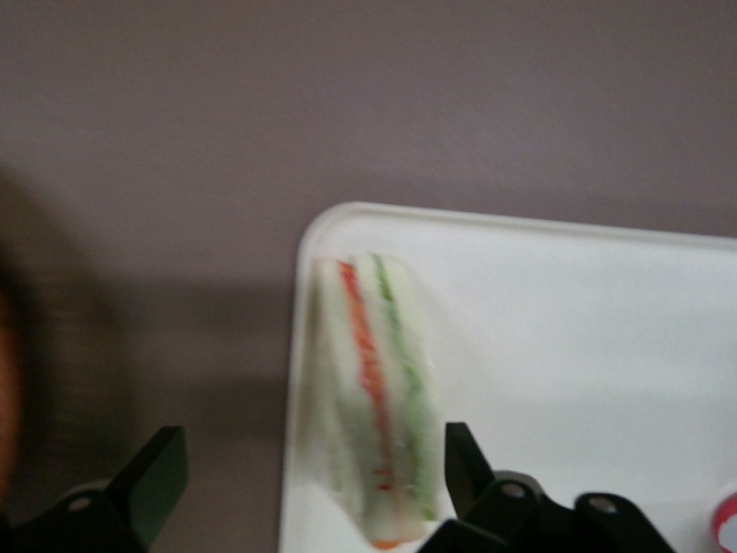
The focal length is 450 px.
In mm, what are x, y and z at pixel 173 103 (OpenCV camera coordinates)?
(-115, -104, 257)

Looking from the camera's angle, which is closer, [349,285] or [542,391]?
[349,285]

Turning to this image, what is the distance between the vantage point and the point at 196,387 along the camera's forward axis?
280mm

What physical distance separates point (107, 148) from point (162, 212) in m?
0.048

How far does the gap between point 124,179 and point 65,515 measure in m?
0.215

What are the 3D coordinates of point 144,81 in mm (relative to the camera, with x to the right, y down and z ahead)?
(-130, -115, 255)

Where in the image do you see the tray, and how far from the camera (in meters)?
[576,334], 0.279 meters

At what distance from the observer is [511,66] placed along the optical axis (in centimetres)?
25.8

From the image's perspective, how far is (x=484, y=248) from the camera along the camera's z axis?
27.0 centimetres

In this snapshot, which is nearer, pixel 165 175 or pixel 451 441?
pixel 451 441

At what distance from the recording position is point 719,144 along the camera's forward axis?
267 mm

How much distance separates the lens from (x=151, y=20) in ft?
0.821

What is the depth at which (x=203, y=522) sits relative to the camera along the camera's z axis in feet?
0.960

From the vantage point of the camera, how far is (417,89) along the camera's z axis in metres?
0.259

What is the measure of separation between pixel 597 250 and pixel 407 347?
0.137 m

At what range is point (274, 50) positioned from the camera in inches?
10.01

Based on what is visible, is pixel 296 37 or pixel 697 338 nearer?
pixel 296 37

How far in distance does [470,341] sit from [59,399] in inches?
10.18
